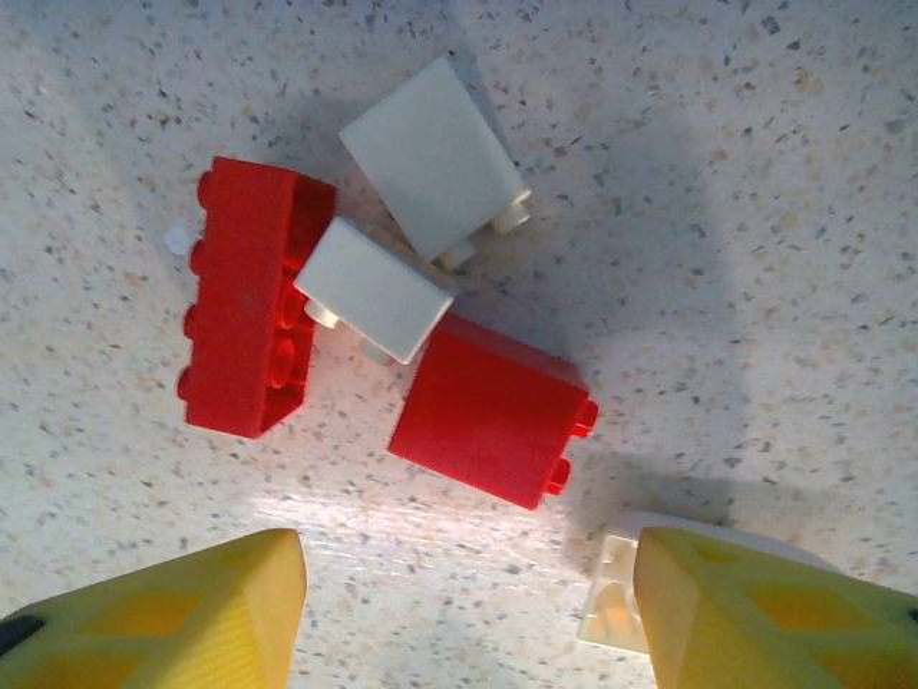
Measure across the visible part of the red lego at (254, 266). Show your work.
Physical size ≈ 6.3 cm
Edges: (228, 432), (271, 167)
Size in pixels = √((271 − 228)² + (432 − 167)²) = 268 px
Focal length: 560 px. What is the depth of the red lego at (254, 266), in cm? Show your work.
Depth = focal length × physical size / size in pixels = 560 × 6.3 / 268 = 13.2 cm
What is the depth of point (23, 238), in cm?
16.4
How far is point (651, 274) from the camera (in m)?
0.150
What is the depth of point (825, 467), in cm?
15.5
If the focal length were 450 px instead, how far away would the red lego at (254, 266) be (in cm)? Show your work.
Depth = focal length × physical size / size in pixels = 450 × 6.3 / 268 = 10.6 cm
